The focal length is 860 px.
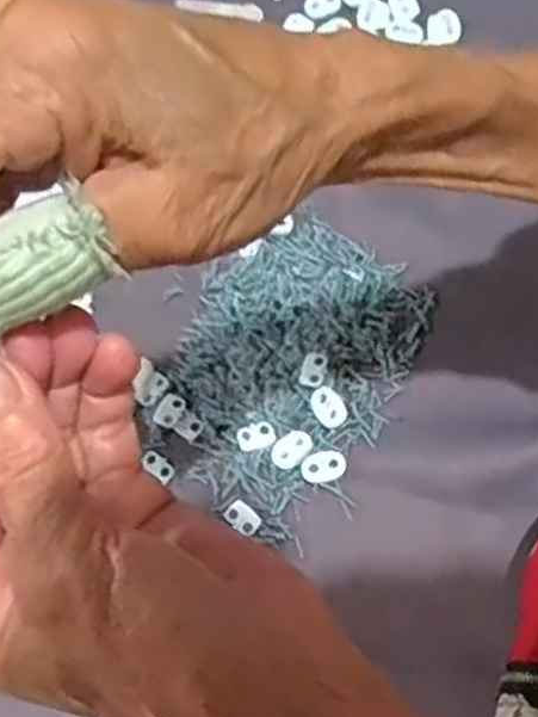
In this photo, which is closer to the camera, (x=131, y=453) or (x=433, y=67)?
(x=433, y=67)

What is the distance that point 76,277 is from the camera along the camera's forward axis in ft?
0.632

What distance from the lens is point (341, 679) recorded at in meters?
0.215

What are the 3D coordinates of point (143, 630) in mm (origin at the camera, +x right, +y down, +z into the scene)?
(-27, 60, 185)

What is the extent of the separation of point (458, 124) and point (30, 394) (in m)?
0.131

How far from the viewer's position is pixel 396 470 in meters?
0.428

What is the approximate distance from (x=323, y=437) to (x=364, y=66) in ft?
0.821

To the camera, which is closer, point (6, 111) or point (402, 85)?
point (6, 111)

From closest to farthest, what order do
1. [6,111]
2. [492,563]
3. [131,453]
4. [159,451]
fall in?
[6,111]
[131,453]
[492,563]
[159,451]

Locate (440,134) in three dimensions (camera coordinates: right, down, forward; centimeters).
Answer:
(4.6, -5.9, 23.5)

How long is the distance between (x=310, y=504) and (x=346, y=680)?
0.698 ft

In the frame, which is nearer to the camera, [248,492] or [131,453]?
[131,453]

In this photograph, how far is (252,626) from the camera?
0.201 metres

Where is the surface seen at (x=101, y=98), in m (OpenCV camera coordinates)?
(-0.032, -0.050, 0.178)

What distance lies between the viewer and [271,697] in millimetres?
195

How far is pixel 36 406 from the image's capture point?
204mm

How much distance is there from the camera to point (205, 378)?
0.458 meters

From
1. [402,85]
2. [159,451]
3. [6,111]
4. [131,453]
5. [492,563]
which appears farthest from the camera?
[159,451]

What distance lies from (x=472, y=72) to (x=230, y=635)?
15.4cm

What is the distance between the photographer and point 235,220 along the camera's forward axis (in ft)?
0.653

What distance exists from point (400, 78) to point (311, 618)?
0.137 m

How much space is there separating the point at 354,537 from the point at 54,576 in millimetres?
256

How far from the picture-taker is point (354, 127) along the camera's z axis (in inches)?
8.38
